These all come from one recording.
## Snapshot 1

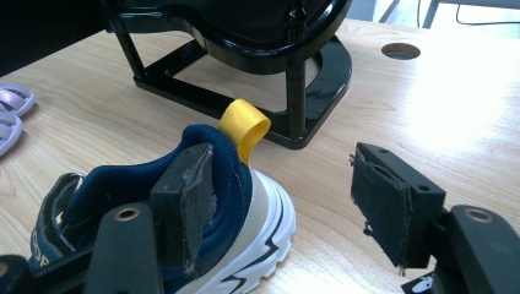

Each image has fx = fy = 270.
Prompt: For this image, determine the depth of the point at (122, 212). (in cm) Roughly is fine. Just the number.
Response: 6

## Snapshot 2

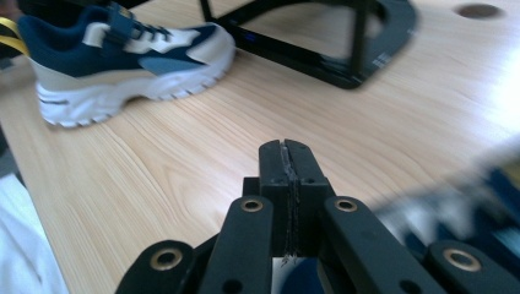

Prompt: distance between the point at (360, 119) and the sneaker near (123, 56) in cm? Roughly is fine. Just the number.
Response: 24

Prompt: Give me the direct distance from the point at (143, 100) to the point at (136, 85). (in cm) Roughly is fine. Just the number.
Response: 3

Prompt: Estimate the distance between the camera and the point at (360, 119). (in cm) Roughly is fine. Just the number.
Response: 24

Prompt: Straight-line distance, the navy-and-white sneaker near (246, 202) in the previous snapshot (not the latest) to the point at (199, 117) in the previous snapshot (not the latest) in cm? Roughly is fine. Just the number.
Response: 20

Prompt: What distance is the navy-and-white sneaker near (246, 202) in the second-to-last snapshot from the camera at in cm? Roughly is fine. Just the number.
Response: 14

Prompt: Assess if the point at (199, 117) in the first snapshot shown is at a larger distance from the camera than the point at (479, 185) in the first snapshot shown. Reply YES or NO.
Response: YES

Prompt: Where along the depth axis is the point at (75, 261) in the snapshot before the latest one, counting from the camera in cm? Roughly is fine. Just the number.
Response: 6

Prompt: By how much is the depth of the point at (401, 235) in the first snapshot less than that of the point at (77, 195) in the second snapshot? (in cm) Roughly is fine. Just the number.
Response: 16

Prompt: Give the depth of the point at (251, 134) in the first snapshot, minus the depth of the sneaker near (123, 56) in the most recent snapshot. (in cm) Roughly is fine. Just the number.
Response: -13

